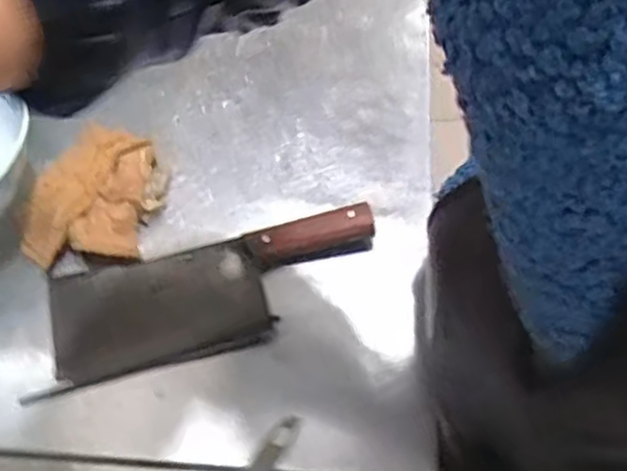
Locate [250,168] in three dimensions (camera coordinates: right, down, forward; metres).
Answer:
(-0.060, -0.064, 0.677)

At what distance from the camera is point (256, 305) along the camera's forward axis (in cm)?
59.2

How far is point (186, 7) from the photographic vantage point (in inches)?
12.34

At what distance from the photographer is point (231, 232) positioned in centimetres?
63.7

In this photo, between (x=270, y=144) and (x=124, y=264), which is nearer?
(x=124, y=264)

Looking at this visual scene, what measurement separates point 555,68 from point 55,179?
0.516 m

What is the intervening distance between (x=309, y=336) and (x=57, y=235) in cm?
24.2

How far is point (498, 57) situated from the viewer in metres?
0.228

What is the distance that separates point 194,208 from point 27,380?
21.1 cm

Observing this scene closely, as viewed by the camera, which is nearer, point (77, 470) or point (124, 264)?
point (77, 470)

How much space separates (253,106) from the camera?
0.715 meters

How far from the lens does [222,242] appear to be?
623 millimetres

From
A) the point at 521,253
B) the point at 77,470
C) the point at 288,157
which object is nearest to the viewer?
the point at 521,253

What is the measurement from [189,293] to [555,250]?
0.402m

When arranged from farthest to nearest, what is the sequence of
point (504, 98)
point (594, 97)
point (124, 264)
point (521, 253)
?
1. point (124, 264)
2. point (521, 253)
3. point (504, 98)
4. point (594, 97)

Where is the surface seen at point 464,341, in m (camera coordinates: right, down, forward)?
(0.102, 0.072, 0.488)

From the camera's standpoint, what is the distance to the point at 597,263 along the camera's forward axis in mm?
239

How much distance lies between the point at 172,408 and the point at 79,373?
0.084 m

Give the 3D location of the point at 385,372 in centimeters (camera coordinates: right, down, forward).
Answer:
(5.9, 11.2, 58.2)

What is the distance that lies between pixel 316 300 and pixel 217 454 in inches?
5.94

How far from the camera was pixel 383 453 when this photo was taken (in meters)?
0.549

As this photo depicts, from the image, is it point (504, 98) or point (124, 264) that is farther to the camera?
point (124, 264)

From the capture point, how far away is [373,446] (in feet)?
1.805
